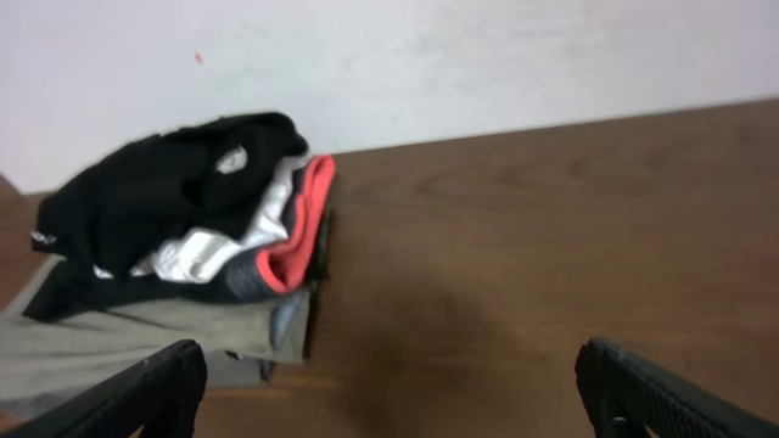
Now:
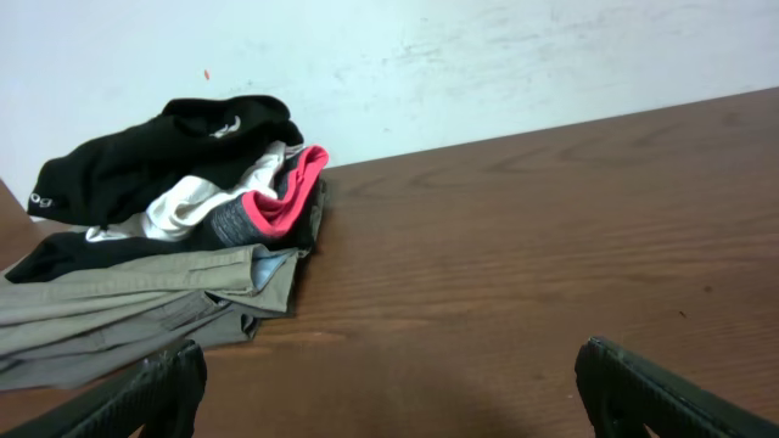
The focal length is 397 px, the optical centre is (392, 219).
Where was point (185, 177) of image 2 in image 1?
[194, 229]
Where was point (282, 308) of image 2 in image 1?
[299, 360]
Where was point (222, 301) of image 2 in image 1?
[241, 356]
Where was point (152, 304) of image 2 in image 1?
hidden
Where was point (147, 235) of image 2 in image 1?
[159, 275]
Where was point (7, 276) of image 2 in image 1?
[25, 313]
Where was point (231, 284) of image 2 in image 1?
[251, 346]
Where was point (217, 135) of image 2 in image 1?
[222, 169]
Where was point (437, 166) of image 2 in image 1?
[444, 166]
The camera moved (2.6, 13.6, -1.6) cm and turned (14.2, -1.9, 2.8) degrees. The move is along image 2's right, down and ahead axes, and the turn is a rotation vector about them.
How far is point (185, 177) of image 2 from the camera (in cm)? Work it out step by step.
Match in image 1: (194, 229)
Lens distortion: small
With the camera's turn undone = (194, 229) rotated by (-14.2, 1.9, -2.8) degrees = (206, 339)
Parallax in y = 339 − 177 = 162 px
Pixels from centre = 339 − 219 = 120 px
Depth = (focal length × move down − pixels from centre × move ahead) / parallax = (397 × 13.6 − 120 × (-1.6)) / 162 = (5399.2 − (-192)) / 162 = 5591.2 / 162 = 34.5 cm
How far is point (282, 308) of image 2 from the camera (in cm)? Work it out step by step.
Match in image 1: (299, 360)
Lens distortion: small
With the camera's turn undone = (299, 360) rotated by (-14.2, 1.9, -2.8) degrees = (312, 488)
Parallax in y = 488 − 308 = 180 px
Pixels from centre = 488 − 219 = 269 px
Depth = (focal length × move down − pixels from centre × move ahead) / parallax = (397 × 13.6 − 269 × (-1.6)) / 180 = (5399.2 − (-430.4)) / 180 = 5829.6 / 180 = 32.4 cm
